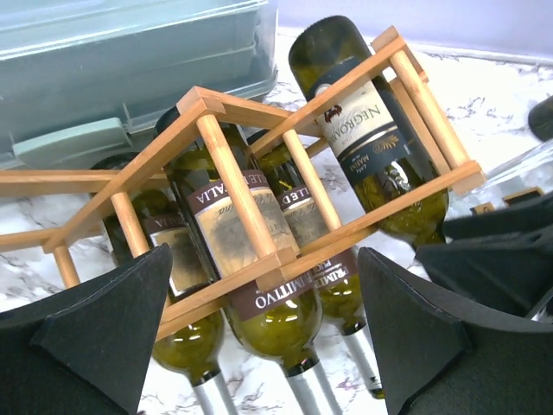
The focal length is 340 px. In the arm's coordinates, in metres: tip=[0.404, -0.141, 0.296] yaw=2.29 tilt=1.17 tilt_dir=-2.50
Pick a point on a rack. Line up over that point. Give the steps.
Rack: at (251, 207)
Where the gripper would land: (251, 269)
Gap right in the image ≈ -0.002 m
Gap up in the image ≈ 0.035 m
Image right, in the arm's axes = (cos(yaw), sin(yaw)) = (cos(2.29), sin(2.29)) = (-0.659, 0.752)
Image up, in the arm's axes = (-sin(yaw), cos(yaw)) = (-0.752, -0.659)
Move = gap right × image right + gap up × image up = -0.002 × (-0.659, 0.752) + 0.035 × (-0.752, -0.659) = (-0.025, -0.025) m
Goal = tip + move = (0.404, -0.141) + (-0.025, -0.025) = (0.379, -0.166) m
Length of the move = √((-0.025)² + (-0.025)²) = 0.035 m
Lined up before the move (within 0.02 m)? 0.035 ≥ 0.02, so no
